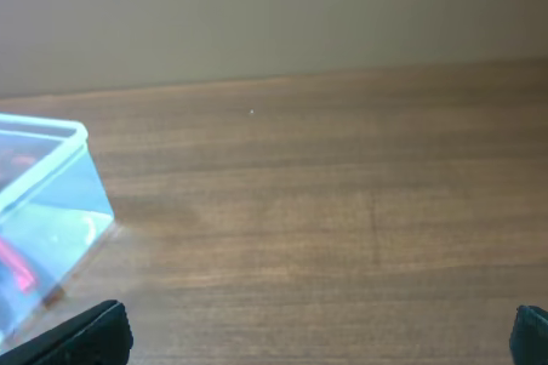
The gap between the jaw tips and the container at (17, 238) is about 280 mm.
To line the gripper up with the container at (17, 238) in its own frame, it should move 215 mm to the left and 82 mm down.
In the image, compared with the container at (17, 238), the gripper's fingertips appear lower.
